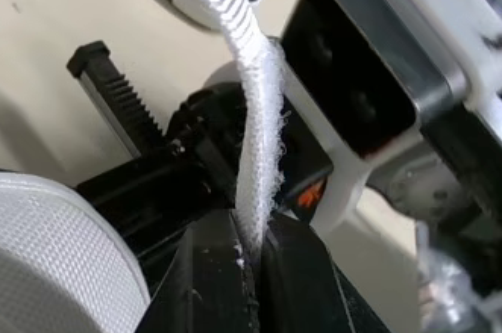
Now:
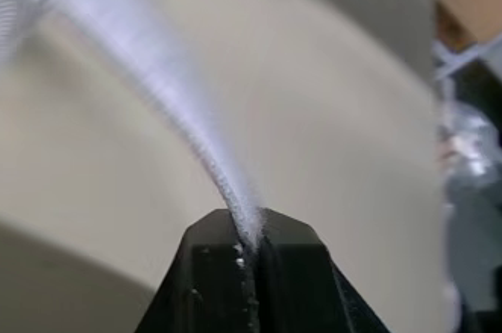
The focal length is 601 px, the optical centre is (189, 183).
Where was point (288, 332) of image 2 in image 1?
on the gripper
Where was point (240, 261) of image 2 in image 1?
on the gripper
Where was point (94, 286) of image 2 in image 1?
out of view
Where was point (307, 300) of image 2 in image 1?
on the gripper
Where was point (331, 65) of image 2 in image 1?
out of view
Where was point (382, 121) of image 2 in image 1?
out of view
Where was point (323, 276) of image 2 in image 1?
on the gripper
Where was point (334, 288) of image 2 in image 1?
on the gripper
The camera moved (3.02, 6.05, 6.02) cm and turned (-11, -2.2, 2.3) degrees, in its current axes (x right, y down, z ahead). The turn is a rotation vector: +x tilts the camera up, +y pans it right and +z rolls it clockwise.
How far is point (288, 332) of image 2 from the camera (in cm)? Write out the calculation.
Match in image 1: it moves with the camera, so can't triangulate
Estimated depth ≈ 6.5 cm
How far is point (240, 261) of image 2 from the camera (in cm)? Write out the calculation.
Match in image 1: it moves with the camera, so can't triangulate
Estimated depth ≈ 7.5 cm
